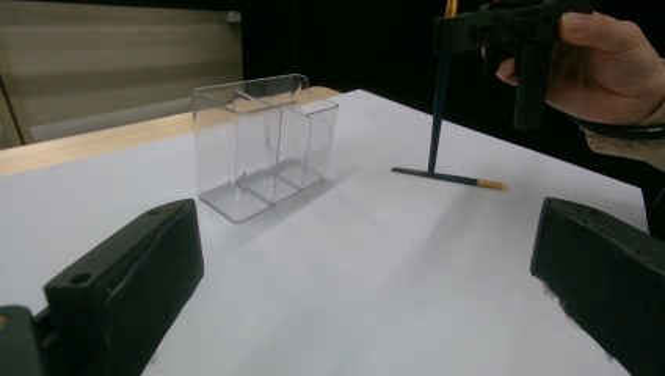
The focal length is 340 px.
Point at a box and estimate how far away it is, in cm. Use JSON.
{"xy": [262, 157], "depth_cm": 28.0}
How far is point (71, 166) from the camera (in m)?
0.33
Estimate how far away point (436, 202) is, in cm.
37.5
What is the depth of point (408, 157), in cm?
46.3
